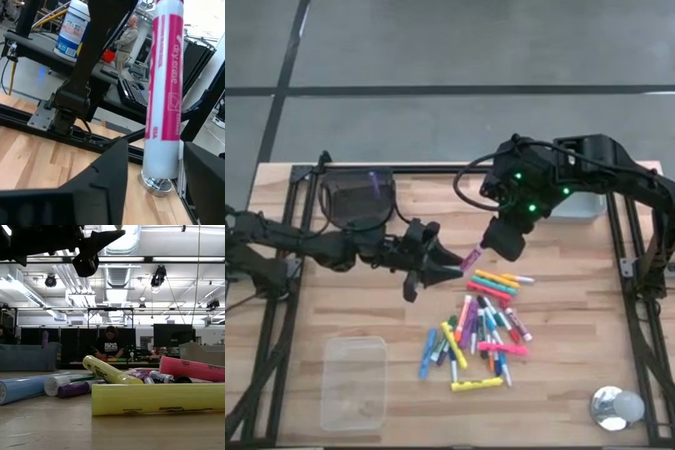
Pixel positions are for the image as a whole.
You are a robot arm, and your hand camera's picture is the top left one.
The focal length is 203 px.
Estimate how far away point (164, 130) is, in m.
0.11
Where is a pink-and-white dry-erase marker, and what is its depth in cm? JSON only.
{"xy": [164, 94], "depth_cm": 11.0}
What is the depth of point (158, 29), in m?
0.11
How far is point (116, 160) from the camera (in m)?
0.08
